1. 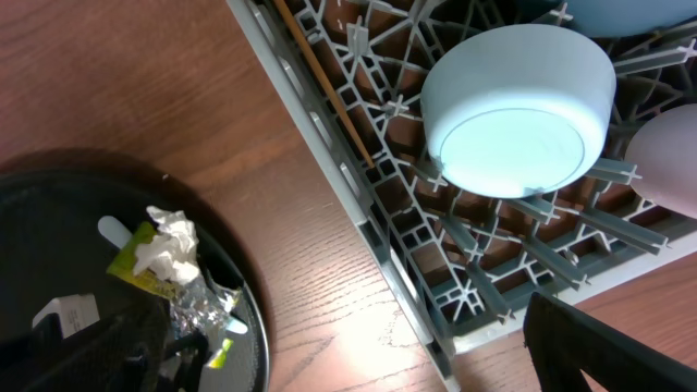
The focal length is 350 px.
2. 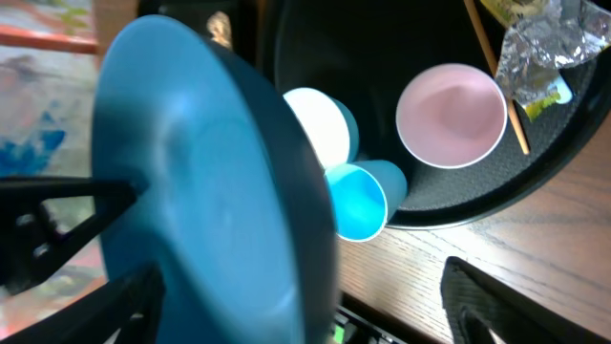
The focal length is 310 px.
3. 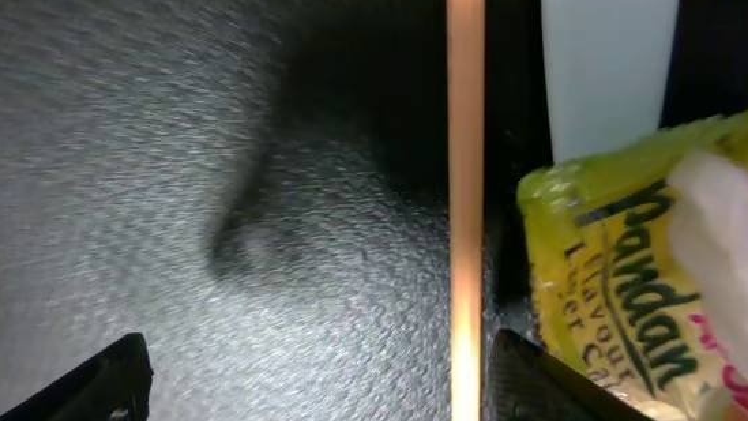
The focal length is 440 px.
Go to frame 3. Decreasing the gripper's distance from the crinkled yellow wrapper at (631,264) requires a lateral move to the right.
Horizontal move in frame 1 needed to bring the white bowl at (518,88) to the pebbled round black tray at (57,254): left.
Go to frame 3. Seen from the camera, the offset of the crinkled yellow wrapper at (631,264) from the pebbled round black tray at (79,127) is 11.3 cm right, 3.0 cm down and 3.3 cm back.
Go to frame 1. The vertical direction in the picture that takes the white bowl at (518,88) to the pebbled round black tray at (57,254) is down.
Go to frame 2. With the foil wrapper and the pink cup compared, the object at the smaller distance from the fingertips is the pink cup.
